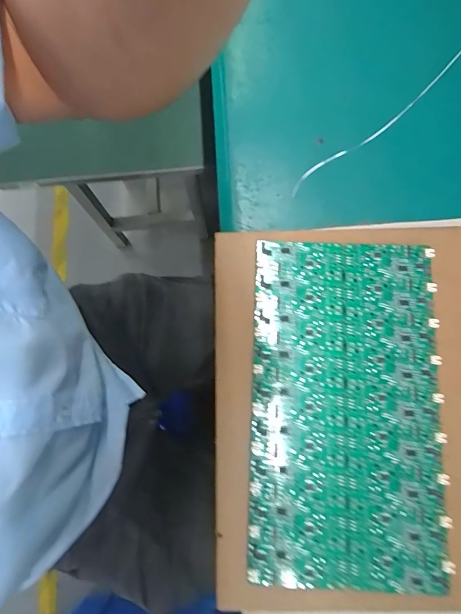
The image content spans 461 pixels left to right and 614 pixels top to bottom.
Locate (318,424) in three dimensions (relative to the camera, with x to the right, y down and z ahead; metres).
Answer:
(0.065, 0.087, 0.273)

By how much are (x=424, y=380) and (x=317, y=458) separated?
3.95 inches

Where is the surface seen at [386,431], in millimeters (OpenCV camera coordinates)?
(115, 92, 270)

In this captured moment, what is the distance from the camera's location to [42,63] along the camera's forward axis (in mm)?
210

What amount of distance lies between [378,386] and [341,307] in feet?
0.22

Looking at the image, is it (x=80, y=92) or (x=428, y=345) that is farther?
(x=428, y=345)

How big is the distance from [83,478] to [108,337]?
173 mm

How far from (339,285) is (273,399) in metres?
0.10

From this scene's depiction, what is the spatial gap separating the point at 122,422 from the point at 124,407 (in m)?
0.02

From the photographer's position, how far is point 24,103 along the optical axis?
236 millimetres

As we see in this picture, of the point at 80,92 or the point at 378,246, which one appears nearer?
the point at 80,92

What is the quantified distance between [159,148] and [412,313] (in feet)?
1.72

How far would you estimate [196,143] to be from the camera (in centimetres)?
63.2

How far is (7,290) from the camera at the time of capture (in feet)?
0.92

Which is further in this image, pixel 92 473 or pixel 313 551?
pixel 92 473

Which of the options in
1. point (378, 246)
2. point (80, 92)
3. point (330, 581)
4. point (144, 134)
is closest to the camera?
point (80, 92)

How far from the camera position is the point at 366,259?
29.8 cm

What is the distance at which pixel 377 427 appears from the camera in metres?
0.27

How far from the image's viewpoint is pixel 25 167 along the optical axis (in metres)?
0.64

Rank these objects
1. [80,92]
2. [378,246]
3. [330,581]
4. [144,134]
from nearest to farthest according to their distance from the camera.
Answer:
1. [80,92]
2. [330,581]
3. [378,246]
4. [144,134]

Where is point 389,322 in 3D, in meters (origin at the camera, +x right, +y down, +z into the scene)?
(0.124, 0.012, 0.287)

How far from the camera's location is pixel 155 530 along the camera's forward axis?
1.383ft

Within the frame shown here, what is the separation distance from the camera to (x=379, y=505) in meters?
0.26
